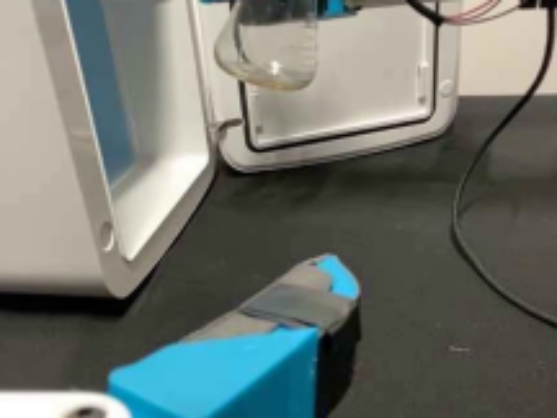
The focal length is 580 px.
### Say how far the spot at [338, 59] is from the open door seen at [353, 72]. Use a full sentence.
The distance separating the spot at [338, 59] and the open door seen at [353, 72] is roughly 2.2 centimeters.

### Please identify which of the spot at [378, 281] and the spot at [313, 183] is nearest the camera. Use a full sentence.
Looking at the spot at [378, 281] and the spot at [313, 183], the camera sits closer to the spot at [378, 281].

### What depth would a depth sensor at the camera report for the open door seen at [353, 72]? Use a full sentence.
From the viewpoint of this photo, the open door seen at [353, 72] is 58.9 centimeters away.

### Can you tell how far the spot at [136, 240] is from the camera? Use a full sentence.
The spot at [136, 240] sits 41.3 centimeters from the camera.

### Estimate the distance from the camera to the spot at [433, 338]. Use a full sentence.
The spot at [433, 338] sits 33.0 centimeters from the camera.

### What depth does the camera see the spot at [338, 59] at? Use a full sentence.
Along the camera's viewing axis, the spot at [338, 59] is 57.9 centimeters out.

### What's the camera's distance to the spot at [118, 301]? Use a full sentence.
Measured from the camera, the spot at [118, 301] is 39.0 centimeters away.

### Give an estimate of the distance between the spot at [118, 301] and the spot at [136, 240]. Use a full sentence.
The direct distance between the spot at [118, 301] and the spot at [136, 240] works out to 4.7 centimeters.

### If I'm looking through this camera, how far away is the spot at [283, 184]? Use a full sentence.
The z-distance from the camera to the spot at [283, 184] is 55.9 centimeters.

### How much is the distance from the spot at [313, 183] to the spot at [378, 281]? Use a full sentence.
The estimated distance from the spot at [378, 281] to the spot at [313, 183] is 18.4 centimeters.

